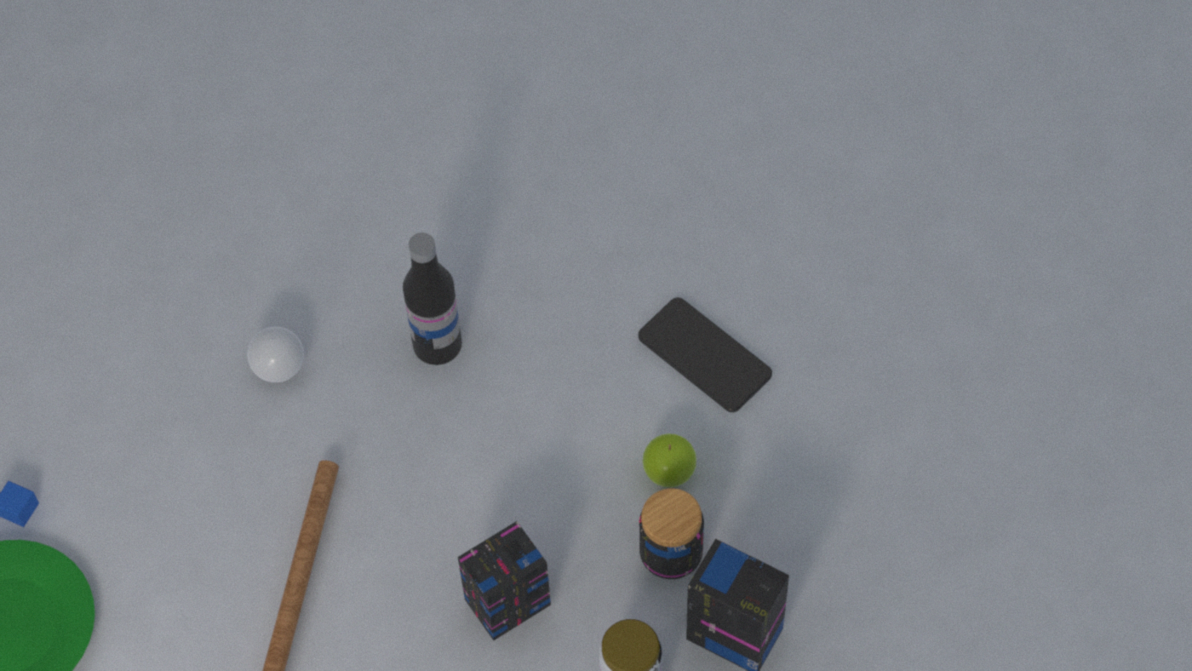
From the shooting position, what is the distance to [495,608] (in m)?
2.73

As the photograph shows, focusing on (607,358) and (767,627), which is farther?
(607,358)

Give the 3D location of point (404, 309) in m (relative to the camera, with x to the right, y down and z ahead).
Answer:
(-0.233, -0.032, 3.014)

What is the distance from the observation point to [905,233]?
3.05 meters

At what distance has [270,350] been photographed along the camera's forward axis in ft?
9.56

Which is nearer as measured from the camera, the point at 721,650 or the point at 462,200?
the point at 721,650

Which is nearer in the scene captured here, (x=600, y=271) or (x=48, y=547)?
(x=48, y=547)

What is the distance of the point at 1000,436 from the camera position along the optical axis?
291.2 centimetres

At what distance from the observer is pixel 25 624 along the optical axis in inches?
110.87

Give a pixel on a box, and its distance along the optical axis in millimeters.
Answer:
[505,580], 2703 millimeters

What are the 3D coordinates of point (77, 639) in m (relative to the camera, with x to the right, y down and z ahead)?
(-0.588, 0.345, 2.796)

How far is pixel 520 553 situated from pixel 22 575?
0.59 meters

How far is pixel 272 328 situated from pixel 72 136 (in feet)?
1.41

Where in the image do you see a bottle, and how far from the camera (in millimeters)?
[431,304], 2851 millimeters

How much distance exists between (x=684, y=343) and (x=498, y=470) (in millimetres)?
276

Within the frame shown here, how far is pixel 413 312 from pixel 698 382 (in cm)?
35.3

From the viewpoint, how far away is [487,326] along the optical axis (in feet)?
9.84

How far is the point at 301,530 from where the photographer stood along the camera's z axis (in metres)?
2.85

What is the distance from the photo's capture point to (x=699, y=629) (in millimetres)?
2748
